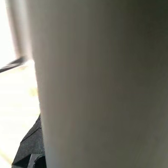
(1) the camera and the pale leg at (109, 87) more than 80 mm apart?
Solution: No
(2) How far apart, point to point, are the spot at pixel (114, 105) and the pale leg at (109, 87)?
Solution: About 5 mm.
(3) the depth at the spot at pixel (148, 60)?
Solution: I'd estimate 42 mm.
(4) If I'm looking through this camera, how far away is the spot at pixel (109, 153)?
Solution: Roughly 53 mm.
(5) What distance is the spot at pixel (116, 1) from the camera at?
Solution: The camera is 39 mm from the spot at pixel (116, 1).
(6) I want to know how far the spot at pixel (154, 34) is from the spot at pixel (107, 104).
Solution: 21 mm or so.
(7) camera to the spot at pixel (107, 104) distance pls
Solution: Its depth is about 46 mm.
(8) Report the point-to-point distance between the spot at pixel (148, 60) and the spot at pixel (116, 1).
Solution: My estimate is 16 mm.
